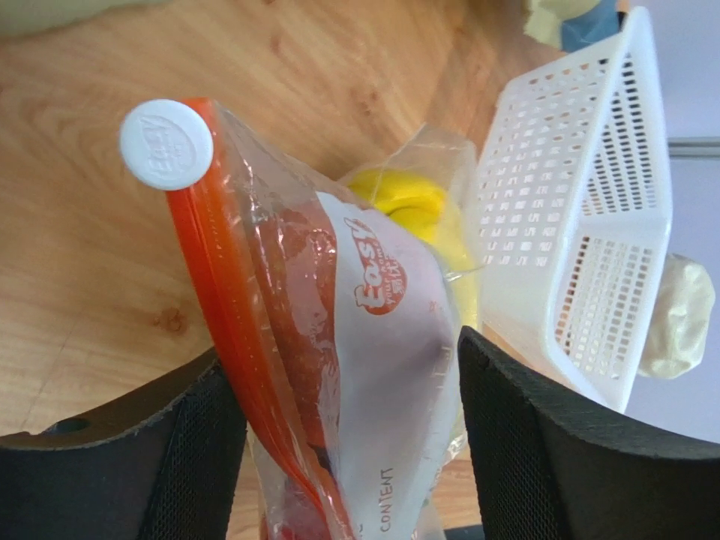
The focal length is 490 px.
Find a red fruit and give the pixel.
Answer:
(295, 516)

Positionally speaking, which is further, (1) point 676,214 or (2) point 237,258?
(1) point 676,214

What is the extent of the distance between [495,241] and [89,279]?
0.253m

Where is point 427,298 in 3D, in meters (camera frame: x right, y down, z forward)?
(0.019, 0.008, 0.137)

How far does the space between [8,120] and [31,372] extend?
0.089 metres

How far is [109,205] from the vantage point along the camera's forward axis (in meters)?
0.189

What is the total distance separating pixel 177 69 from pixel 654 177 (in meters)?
0.492

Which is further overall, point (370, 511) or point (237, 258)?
point (370, 511)

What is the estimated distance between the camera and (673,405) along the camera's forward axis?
0.755 meters

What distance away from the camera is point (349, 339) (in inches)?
4.51

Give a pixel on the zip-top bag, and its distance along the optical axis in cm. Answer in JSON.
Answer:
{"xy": [369, 337], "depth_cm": 12.0}

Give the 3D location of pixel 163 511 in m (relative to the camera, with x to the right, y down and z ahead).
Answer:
(-0.032, 0.039, 0.078)

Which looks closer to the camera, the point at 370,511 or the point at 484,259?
the point at 370,511

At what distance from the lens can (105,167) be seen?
186mm

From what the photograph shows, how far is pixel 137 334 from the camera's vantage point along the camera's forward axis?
20.6 centimetres

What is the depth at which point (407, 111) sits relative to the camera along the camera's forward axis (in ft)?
1.068

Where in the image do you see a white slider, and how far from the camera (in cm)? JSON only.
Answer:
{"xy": [166, 142], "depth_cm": 7.7}

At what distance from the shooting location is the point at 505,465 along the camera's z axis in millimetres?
100

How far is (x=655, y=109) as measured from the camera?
1.387 feet

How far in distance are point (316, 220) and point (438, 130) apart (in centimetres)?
26.3
